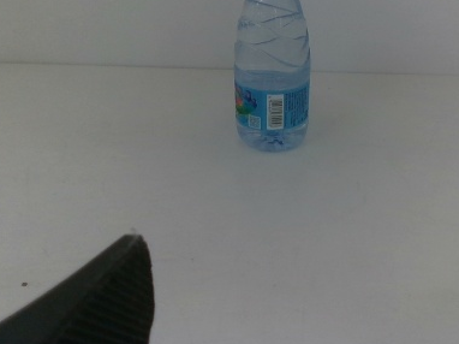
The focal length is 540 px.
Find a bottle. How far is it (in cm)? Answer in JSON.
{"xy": [272, 64], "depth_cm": 44.3}
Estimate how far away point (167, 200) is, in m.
0.41
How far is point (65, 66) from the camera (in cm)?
63.3
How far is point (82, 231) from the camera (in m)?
0.38
